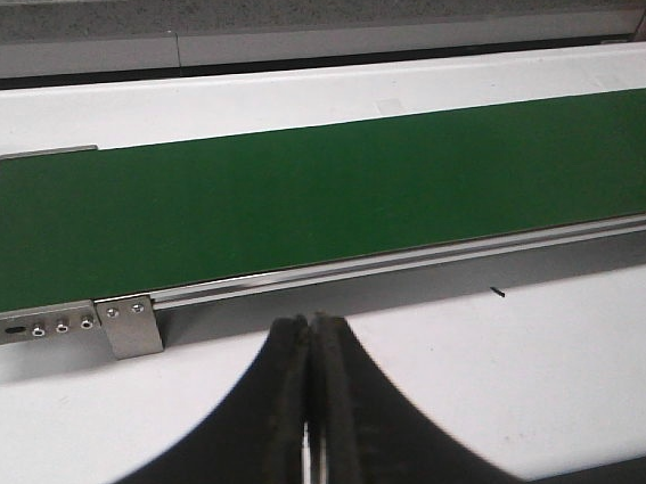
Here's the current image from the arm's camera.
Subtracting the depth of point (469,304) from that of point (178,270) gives -80 millimeters.
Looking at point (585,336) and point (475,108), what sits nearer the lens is point (585,336).
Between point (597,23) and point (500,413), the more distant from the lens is point (597,23).
